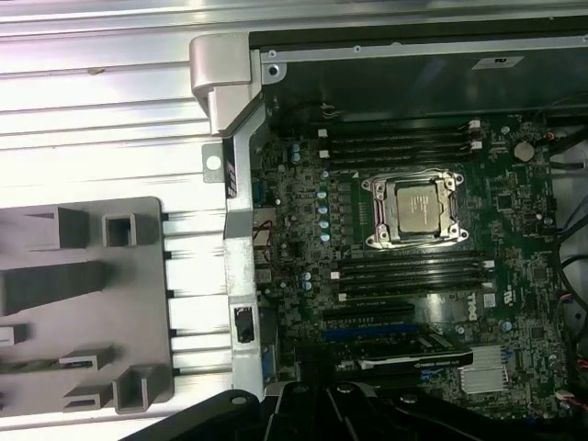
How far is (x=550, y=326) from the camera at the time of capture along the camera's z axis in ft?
1.18

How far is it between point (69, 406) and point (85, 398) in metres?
0.02

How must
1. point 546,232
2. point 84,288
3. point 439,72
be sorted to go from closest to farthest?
point 439,72 → point 84,288 → point 546,232

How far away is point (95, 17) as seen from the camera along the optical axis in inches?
14.94

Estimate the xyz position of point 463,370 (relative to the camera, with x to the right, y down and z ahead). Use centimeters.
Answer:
(16.5, 14.0, 34.8)

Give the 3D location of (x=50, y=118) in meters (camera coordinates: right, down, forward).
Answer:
(-0.252, -0.112, 0.376)

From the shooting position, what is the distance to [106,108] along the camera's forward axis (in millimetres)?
377

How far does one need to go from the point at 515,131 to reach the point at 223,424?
0.39 metres

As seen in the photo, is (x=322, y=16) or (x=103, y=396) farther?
(x=322, y=16)

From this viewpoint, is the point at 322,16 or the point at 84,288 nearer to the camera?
the point at 84,288

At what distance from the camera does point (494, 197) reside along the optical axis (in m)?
0.36

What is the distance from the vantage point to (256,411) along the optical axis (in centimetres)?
10.4

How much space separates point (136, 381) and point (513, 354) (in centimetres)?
37.0

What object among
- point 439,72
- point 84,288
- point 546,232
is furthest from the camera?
point 546,232

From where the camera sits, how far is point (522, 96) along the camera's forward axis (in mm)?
322

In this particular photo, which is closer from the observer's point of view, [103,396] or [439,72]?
[439,72]

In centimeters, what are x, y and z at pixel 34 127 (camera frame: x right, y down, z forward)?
(-26.9, -10.3, 37.5)

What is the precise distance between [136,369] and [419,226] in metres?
0.31

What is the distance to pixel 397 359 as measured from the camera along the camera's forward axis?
11.21 inches

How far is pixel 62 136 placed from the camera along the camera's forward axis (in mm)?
375

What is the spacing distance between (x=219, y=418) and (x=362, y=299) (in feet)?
0.90

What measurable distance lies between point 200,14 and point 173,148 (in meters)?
0.15

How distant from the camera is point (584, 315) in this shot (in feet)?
1.18
